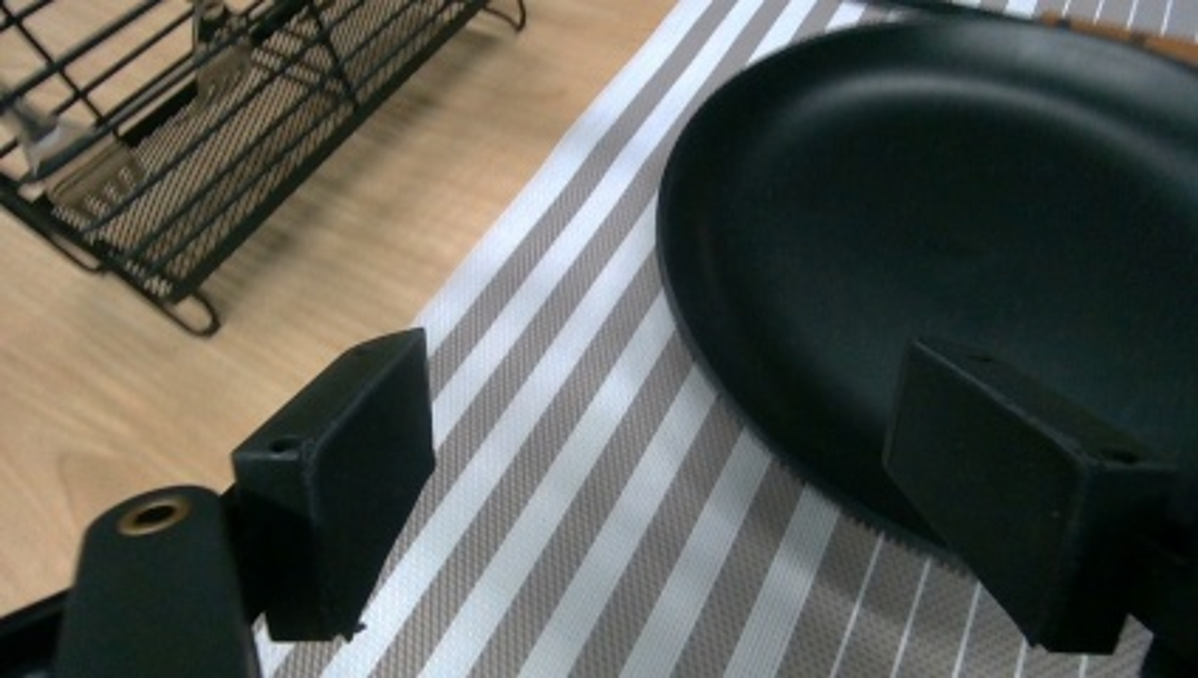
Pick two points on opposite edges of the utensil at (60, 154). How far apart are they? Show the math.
Real span ≈ 2.0 cm
Edges: (45, 187), (75, 123)
Span in the image = √((75 − 45)² + (187 − 123)²) = 71 px
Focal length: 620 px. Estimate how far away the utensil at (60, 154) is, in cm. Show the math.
Distance = focal length × real span / span in the image = 620 × 2.0 / 71 = 17.5 cm
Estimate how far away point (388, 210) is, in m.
0.24
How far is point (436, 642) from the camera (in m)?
0.16
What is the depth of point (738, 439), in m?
0.18
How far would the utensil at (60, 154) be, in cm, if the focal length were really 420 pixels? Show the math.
Distance = focal length × real span / span in the image = 420 × 2.0 / 71 = 11.8 cm
